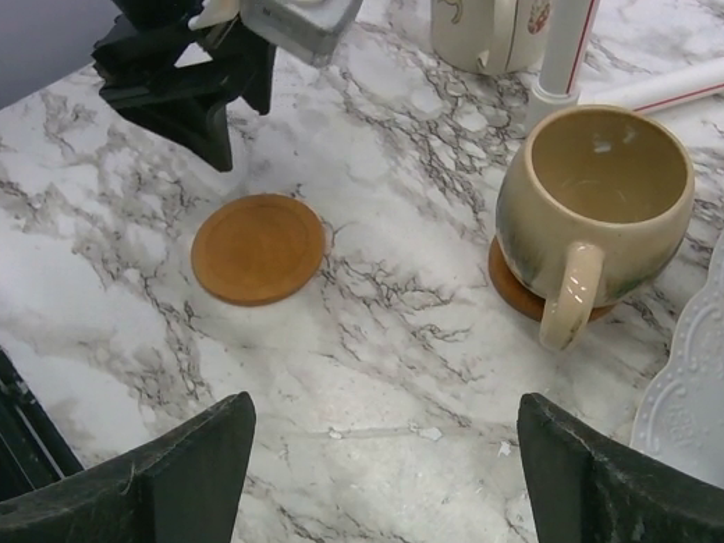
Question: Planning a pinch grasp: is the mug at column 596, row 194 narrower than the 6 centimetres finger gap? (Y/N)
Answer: N

